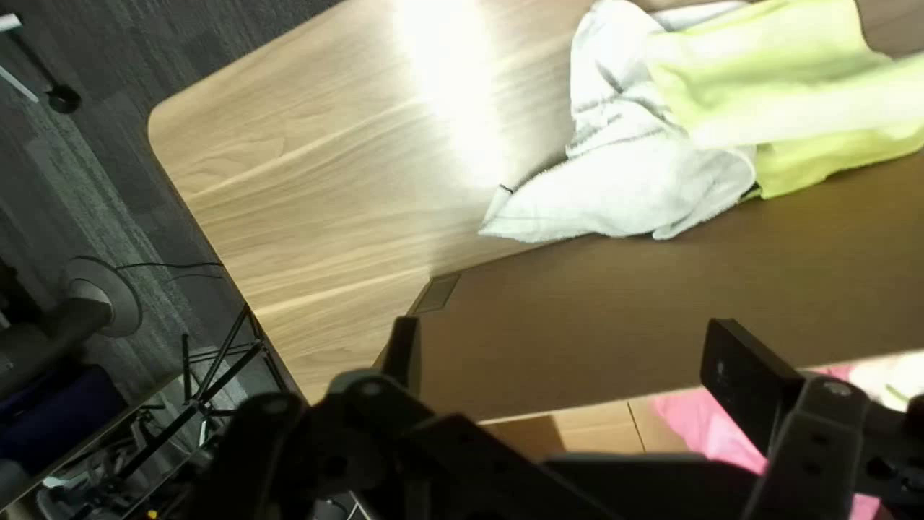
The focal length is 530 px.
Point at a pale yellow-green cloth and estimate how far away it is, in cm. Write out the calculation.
Position in the image: (771, 76)
Edges: (683, 126), (891, 60)
Apparent size = √((891 − 683)² + (126 − 60)²) = 218 px
Real size ≈ 15.1 cm
Distance = focal length × real size ÷ apparent size = 530 × 15.1 ÷ 218 = 36.7 cm
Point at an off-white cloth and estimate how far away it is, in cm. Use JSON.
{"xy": [637, 185], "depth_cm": 47.5}
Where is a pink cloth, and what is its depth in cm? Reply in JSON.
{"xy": [691, 410], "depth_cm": 52.0}
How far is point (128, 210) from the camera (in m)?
1.741
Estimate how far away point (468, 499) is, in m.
0.079
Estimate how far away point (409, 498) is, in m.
0.095
